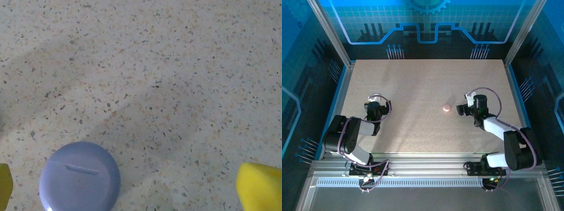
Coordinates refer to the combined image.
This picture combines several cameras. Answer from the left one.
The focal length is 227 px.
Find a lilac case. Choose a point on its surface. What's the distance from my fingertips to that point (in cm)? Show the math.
Where the fingertips would meet: pixel (123, 174), depth ~ 9.3 cm
Lilac case: pixel (80, 183), depth ~ 13.0 cm
Ahead = object depth - fingertip depth = 13.0 - 9.3 = 3.7 cm
Right of the fingertips ~ -2.4 cm
Down from the fingertips ~ 1.9 cm
Total distance = sqrt(ahead**2 + right**2 + down**2) = sqrt(3.7**2 + (-2.4)**2 + 1.9**2) = 4.8 cm
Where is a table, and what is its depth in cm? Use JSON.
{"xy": [165, 37], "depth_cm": 20.8}
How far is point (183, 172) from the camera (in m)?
0.159
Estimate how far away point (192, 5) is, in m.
0.229
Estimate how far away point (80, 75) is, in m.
0.183
